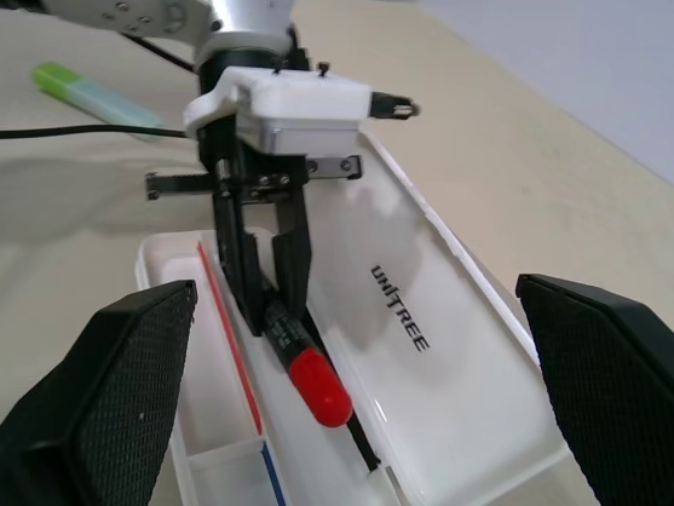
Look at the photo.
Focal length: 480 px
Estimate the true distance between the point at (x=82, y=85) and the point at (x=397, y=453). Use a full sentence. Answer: The Euclidean distance from the point at (x=82, y=85) to the point at (x=397, y=453) measures 35.1 centimeters.
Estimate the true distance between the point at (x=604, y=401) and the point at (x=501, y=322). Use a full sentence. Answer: The Euclidean distance from the point at (x=604, y=401) to the point at (x=501, y=322) measures 13.5 centimeters.
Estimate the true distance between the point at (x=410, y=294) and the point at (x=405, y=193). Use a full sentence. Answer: The Euclidean distance from the point at (x=410, y=294) to the point at (x=405, y=193) measures 5.5 centimeters.
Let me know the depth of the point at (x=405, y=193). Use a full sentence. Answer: The distance between the camera and the point at (x=405, y=193) comes out to 25.5 centimeters.
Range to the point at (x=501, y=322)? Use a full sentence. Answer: Measured from the camera, the point at (x=501, y=322) is 20.4 centimeters away.
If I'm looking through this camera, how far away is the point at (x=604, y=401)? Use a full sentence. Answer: The point at (x=604, y=401) is at a depth of 7.3 centimeters.
